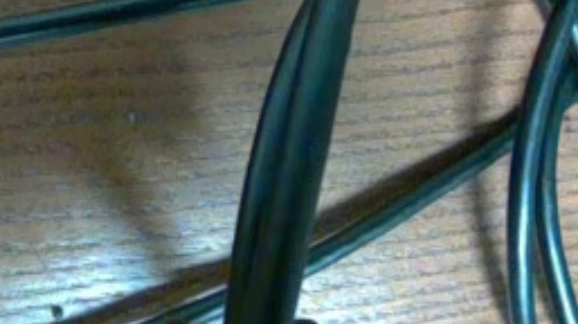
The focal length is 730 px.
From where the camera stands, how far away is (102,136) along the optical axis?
0.125 m

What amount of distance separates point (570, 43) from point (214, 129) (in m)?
0.069

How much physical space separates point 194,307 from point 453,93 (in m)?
0.064

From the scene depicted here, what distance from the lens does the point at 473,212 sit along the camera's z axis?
0.489 feet

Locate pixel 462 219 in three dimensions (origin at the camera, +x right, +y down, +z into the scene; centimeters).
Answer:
(3.4, 1.1, 14.9)

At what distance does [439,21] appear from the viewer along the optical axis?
140 millimetres

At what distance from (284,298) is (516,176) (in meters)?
0.074

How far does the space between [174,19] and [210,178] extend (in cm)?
2.9

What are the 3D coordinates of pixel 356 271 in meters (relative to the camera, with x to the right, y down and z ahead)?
(0.013, 0.021, 0.143)

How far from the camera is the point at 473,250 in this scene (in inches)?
5.92

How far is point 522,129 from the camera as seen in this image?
0.464 feet

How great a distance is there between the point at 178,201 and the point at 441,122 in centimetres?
5.3

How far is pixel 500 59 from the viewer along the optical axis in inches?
5.71

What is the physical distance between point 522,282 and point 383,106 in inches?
1.71

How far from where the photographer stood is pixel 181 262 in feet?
0.436

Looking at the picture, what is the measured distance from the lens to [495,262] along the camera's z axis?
0.152 meters

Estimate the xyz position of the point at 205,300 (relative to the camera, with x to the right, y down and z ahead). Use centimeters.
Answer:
(-1.5, 2.5, 13.5)

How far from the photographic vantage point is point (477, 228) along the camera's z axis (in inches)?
5.90
